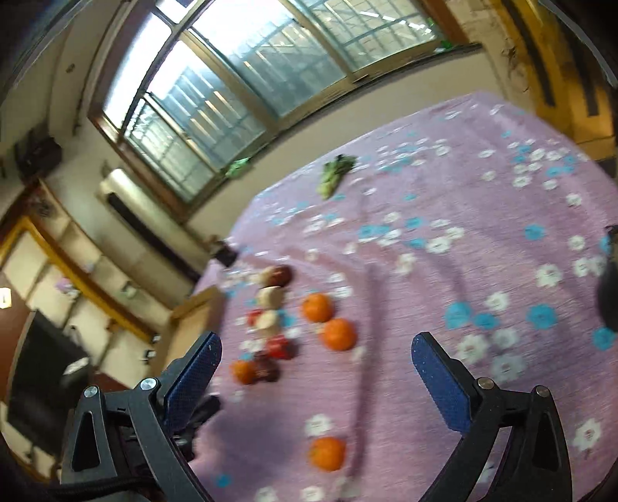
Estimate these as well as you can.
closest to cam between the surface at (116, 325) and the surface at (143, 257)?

surface at (116, 325)

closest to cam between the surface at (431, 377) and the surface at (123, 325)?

surface at (431, 377)

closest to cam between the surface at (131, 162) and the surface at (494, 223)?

surface at (494, 223)

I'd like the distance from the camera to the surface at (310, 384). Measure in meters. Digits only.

0.23

